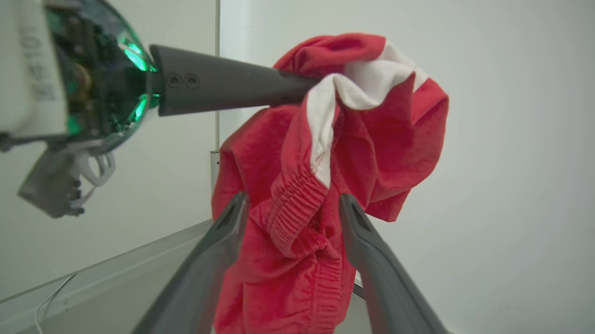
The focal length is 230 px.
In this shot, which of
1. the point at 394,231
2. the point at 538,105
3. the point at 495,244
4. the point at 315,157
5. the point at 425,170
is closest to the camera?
the point at 315,157

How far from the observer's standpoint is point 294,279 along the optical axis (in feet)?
0.39

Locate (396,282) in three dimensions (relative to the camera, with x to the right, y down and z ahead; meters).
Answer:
(0.029, 0.028, 0.065)

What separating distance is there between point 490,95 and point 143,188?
0.94 meters

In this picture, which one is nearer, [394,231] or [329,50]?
[329,50]

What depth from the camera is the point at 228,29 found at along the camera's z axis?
83.4 cm

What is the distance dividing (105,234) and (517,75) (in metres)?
1.09

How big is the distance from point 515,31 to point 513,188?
0.32 metres

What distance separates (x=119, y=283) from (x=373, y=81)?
765 mm

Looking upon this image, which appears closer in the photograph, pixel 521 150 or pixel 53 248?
pixel 521 150

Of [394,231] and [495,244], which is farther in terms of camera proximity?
[394,231]

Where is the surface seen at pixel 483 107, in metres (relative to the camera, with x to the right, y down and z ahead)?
(0.401, -0.167, 0.471)

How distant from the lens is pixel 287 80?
112 mm

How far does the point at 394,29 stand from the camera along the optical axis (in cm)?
54.7

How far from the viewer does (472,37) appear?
0.45m

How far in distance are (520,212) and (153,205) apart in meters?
0.99

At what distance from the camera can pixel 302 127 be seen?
0.319 ft

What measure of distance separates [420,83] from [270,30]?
0.84 metres

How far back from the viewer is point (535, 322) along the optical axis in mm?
486

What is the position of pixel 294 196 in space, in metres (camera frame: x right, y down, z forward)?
(-0.001, 0.005, 0.096)

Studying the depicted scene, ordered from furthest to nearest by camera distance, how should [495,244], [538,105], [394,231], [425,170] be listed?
[394,231], [495,244], [538,105], [425,170]

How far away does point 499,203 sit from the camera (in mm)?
490

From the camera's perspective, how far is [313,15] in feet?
2.22
